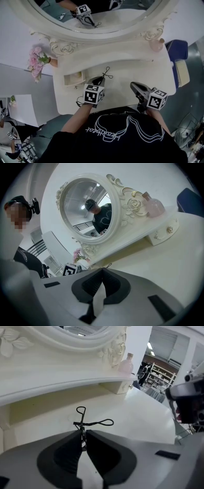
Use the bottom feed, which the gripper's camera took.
What's farther from the viewpoint: pixel (60,333) or pixel (70,394)? Format: JSON -> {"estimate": "pixel (70,394)"}
depth from camera for pixel (41,423)
(in millimeters) Format: JSON -> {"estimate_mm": 137}
Give me the direct distance from pixel (60,333) to pixel (82,395). (in millimeters) Format: JSON -> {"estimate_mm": 205}
